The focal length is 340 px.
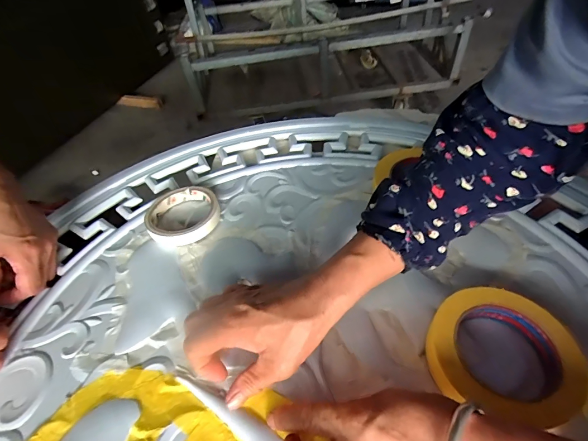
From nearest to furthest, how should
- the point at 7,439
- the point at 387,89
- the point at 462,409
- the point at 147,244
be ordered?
the point at 462,409
the point at 7,439
the point at 147,244
the point at 387,89

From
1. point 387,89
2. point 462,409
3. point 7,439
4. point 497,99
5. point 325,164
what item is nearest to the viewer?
point 462,409

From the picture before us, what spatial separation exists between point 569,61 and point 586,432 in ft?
0.916

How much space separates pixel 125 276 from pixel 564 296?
1.540 feet

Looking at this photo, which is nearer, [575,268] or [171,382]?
[171,382]

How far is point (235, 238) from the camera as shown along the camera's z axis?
0.428m

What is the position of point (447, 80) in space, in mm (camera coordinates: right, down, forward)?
(1022, -934, 2262)

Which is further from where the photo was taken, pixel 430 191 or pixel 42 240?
pixel 42 240

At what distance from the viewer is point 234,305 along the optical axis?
29.3 centimetres

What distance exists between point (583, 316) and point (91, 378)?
18.34 inches

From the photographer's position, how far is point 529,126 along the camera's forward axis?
0.272 metres

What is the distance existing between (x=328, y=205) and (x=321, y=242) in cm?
6.6

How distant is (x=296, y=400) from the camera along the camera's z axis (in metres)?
0.287

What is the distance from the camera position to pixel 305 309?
27.4 cm

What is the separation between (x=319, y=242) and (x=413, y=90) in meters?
2.262

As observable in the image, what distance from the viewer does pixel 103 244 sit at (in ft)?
1.460

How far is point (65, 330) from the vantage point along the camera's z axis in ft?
1.196

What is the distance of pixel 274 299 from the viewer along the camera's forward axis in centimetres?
28.7

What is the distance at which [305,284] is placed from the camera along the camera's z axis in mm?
291

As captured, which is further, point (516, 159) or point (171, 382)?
point (171, 382)

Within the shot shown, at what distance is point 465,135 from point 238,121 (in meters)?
2.230

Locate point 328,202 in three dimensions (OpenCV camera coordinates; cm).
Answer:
(4.6, -2.3, 45.3)

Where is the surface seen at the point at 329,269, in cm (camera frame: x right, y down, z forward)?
(3.0, 4.2, 28.9)
